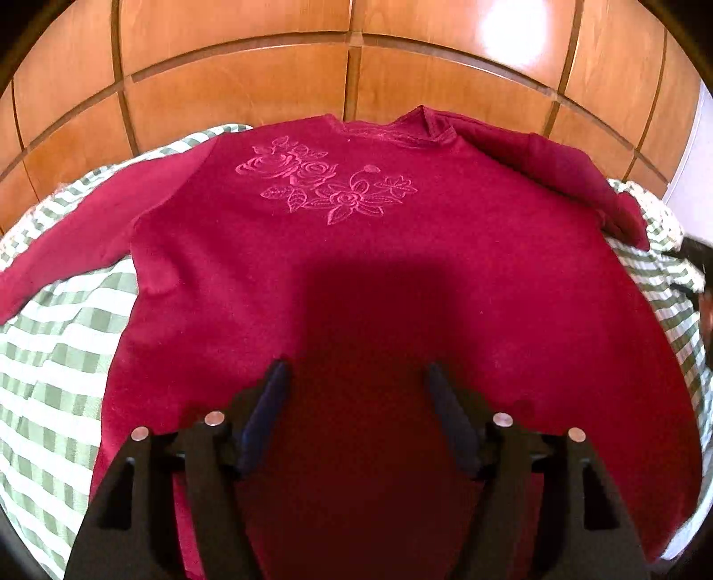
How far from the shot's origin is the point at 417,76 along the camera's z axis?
0.287 metres

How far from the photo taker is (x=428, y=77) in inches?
11.31

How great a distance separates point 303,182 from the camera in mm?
180

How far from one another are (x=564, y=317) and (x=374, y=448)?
130 millimetres

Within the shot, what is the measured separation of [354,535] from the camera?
0.072 meters

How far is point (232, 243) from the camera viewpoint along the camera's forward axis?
0.145 m

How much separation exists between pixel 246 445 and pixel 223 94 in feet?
1.386

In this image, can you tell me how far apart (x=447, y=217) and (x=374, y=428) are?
137 millimetres

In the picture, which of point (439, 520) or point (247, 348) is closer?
point (439, 520)

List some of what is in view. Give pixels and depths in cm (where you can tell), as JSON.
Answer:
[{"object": "checked cover", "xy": [54, 357]}, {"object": "red sweater", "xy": [379, 268], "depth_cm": 14.3}]

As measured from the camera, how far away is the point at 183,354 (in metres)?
0.106

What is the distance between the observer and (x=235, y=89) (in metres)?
0.273

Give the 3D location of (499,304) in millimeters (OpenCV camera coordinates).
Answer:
(77, 2, 133)

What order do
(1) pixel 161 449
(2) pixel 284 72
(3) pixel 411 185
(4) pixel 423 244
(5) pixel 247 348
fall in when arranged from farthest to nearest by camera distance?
1. (2) pixel 284 72
2. (3) pixel 411 185
3. (4) pixel 423 244
4. (5) pixel 247 348
5. (1) pixel 161 449

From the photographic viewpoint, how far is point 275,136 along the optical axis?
219 mm

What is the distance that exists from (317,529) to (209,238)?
0.157 metres

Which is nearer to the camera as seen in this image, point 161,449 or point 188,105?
point 161,449

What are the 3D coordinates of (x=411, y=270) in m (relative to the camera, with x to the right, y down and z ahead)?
(0.030, -0.017, 0.143)
